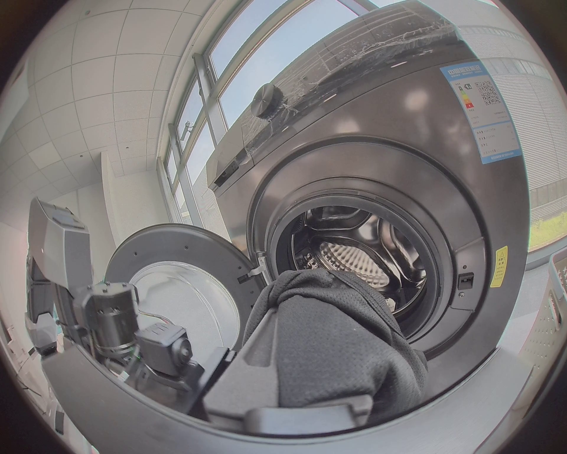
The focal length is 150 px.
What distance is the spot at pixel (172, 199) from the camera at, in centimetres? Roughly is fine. Roughly 307 cm.
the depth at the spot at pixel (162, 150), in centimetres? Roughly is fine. Roughly 270 cm.
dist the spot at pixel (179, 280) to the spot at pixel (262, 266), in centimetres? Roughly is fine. Roughly 19 cm.
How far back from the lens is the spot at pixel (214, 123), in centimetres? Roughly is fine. Roughly 122 cm.
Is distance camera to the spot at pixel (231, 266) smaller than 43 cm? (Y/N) Y.
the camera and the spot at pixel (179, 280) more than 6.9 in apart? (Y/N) Y.
